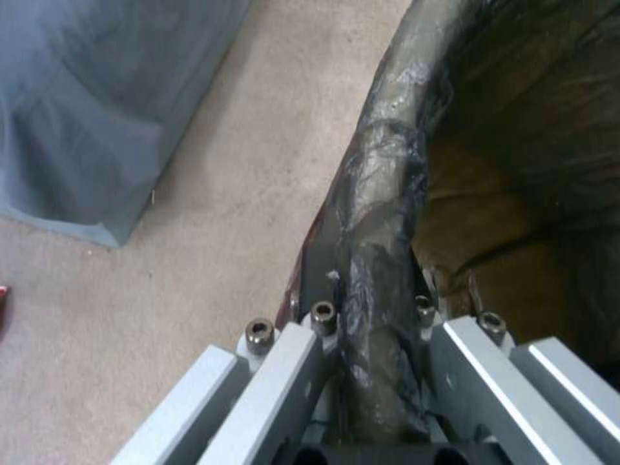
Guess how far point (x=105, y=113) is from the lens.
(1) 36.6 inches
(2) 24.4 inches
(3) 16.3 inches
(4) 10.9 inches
(3) 16.3 inches
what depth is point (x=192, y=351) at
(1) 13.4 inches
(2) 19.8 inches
(2) 19.8 inches
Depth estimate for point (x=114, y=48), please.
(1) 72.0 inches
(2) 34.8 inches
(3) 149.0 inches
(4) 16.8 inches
(4) 16.8 inches
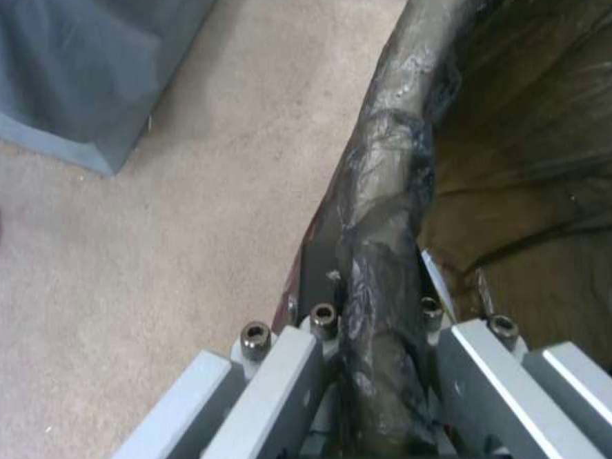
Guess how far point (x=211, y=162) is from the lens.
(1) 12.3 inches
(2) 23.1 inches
(2) 23.1 inches
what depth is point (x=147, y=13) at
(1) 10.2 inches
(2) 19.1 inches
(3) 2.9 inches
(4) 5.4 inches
(2) 19.1 inches
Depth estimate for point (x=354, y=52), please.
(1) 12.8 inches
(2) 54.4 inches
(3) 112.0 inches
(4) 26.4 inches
(4) 26.4 inches
